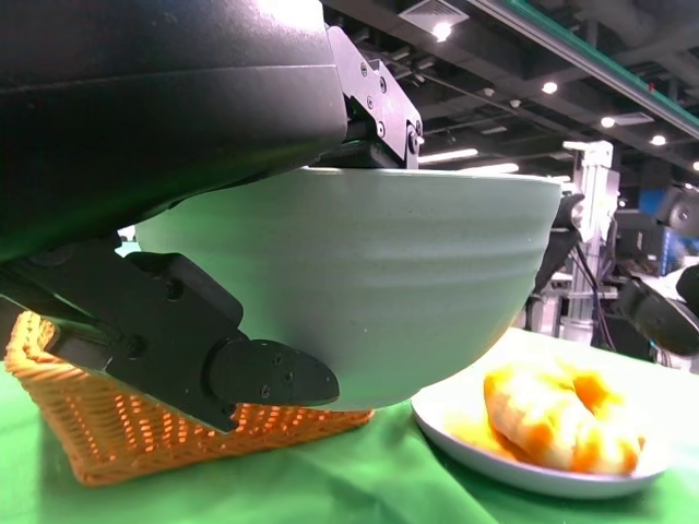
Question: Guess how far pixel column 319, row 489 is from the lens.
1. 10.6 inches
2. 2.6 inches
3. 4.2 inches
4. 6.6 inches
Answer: 1

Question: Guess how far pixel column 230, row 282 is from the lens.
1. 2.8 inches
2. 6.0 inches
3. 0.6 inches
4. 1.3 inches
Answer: 2

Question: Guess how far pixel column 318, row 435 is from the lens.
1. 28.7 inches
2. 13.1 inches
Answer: 2

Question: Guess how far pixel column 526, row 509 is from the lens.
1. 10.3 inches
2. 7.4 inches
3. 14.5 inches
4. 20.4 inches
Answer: 1

